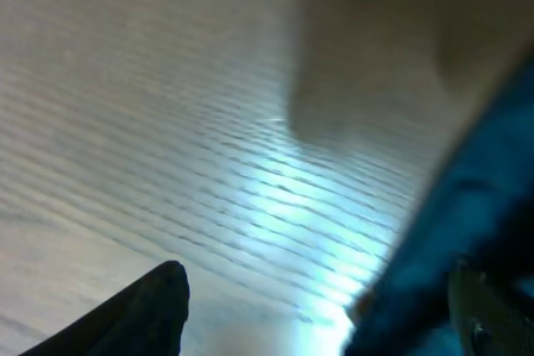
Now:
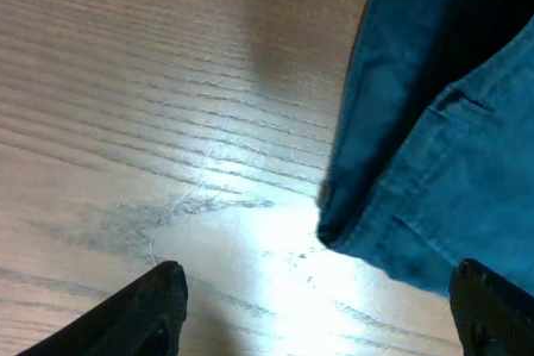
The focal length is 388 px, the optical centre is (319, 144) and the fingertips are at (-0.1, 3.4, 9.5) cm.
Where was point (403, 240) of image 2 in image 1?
out of view
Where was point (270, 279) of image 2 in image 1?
out of view
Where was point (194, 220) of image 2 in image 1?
[245, 325]
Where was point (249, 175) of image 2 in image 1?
[308, 288]
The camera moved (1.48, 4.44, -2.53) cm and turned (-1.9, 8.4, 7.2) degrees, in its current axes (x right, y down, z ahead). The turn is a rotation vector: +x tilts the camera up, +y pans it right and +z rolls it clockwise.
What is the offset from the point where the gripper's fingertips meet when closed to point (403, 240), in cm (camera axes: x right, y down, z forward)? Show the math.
Match in image 1: out of view, so can't triangulate
Depth ≈ 21.5 cm
Right of the camera = (x − centre x) × depth / focal length = (403 − 319) × 21.5 / 388 = 4.7 cm
Down from the camera = (y − centre y) × depth / focal length = (240 − 144) × 21.5 / 388 = 5.3 cm
Offset = (right, down, depth) − fingertips = (4.7, 5.3, 21.5) − (-0.1, 3.4, 9.5) = (4.8, 1.9, 12.0) cm
Between the fingers? no
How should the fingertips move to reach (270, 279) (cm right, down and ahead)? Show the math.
Match in image 1: out of view, so can't triangulate
Depth ≈ 21.7 cm
Right of the camera = (x − centre x) × depth / focal length = (270 − 319) × 21.7 / 388 = -2.7 cm
Down from the camera = (y − centre y) × depth / focal length = (279 − 144) × 21.7 / 388 = 7.6 cm
Offset = (right, down, depth) − fingertips = (-2.7, 7.6, 21.7) − (-0.1, 3.4, 9.5) = (-2.6, 4.2, 12.2) cm
Between the fingers? no
